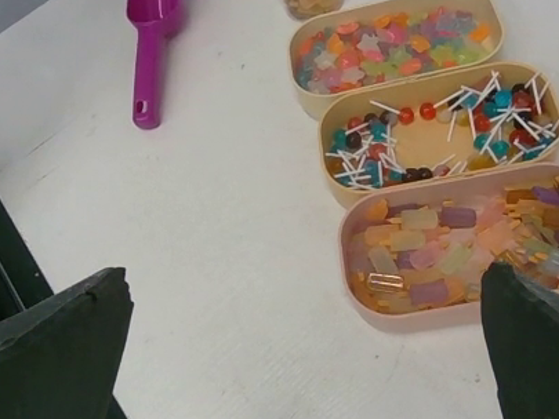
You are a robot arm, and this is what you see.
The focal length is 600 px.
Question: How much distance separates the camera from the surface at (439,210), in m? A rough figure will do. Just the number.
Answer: 0.46

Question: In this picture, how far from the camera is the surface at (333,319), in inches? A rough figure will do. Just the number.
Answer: 18

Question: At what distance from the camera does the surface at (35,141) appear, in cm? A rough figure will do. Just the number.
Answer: 63

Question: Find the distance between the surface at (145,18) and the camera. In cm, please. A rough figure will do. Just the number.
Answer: 65

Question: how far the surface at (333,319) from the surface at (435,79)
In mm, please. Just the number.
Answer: 216

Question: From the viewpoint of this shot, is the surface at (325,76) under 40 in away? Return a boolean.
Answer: True

